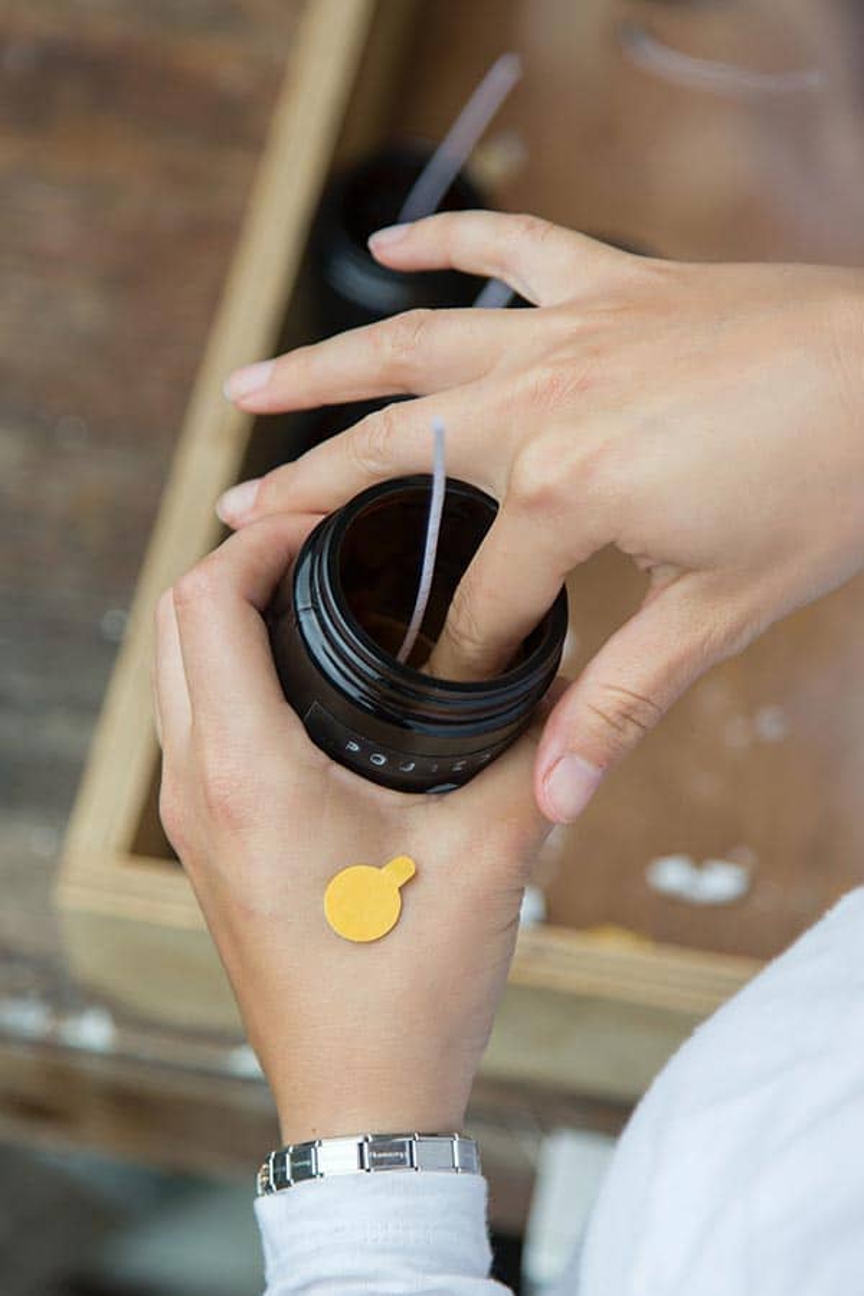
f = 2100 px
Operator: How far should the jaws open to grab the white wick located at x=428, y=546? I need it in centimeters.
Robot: 0.3 cm.
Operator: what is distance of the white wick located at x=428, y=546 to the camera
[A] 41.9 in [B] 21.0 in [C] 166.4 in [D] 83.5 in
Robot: B
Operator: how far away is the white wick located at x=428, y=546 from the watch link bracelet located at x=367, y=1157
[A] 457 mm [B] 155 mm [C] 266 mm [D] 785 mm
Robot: B
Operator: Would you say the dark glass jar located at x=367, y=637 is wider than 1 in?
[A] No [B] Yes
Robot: B
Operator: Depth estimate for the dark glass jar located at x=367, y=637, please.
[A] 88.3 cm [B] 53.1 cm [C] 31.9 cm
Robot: B
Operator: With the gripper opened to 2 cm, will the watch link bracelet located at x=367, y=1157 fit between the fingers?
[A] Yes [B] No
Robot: A
